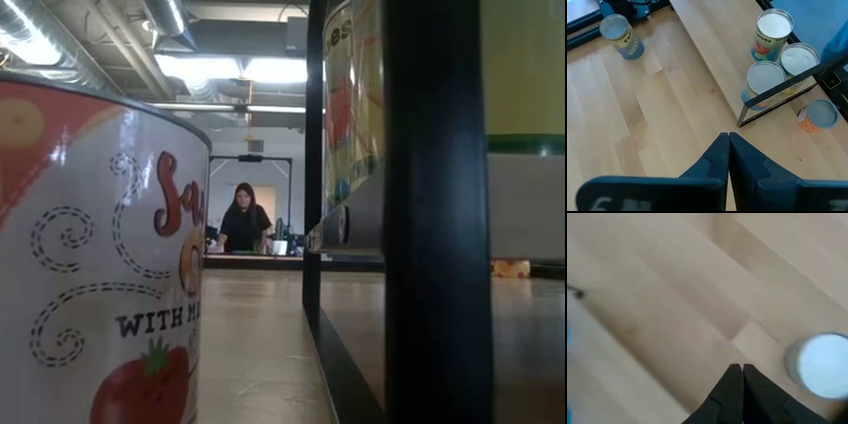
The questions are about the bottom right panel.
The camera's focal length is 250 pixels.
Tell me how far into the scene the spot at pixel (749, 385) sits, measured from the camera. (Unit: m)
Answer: 0.084 m
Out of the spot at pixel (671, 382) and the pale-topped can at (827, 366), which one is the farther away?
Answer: the spot at pixel (671, 382)
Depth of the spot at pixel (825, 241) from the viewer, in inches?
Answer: 14.0 in
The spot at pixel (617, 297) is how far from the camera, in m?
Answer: 0.397 m
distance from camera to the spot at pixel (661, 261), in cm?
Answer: 39.4 cm
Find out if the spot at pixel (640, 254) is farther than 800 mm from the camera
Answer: no
